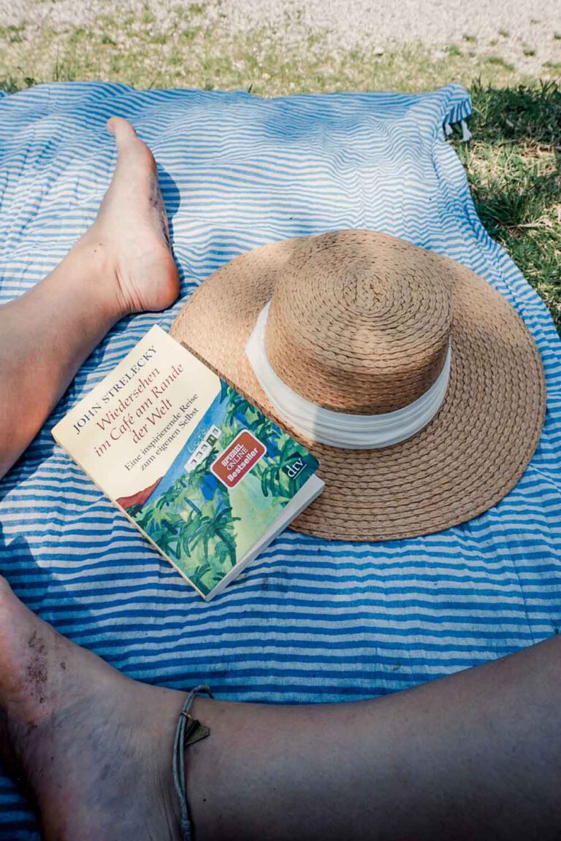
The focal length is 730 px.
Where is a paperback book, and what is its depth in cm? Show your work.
Position in the image: (188, 460)
Opposite edges: (103, 382), (272, 538)
Apparent span = sqrt((272 - 103)^2 + (538 - 382)^2) = 230 px
Physical span: about 19.9 cm
Depth = focal length * physical span / apparent span = 730 * 19.9 / 230 = 63.2 cm
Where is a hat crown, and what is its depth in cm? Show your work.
Position in the image: (359, 323)
Opposite edges: (265, 339), (450, 304)
Apparent span = sqrt((450 - 265)^2 + (339 - 304)^2) = 188 px
Physical span: about 15.7 cm
Depth = focal length * physical span / apparent span = 730 * 15.7 / 188 = 61.0 cm
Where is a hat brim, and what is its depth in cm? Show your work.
Position in the image: (421, 462)
Opposite edges: (181, 310), (527, 464)
Apparent span = sqrt((527 - 181)^2 + (464 - 310)^2) = 379 px
Physical span: about 35.5 cm
Depth = focal length * physical span / apparent span = 730 * 35.5 / 379 = 68.4 cm
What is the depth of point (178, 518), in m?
0.615
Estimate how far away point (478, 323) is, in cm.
74.1
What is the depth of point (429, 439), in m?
0.669
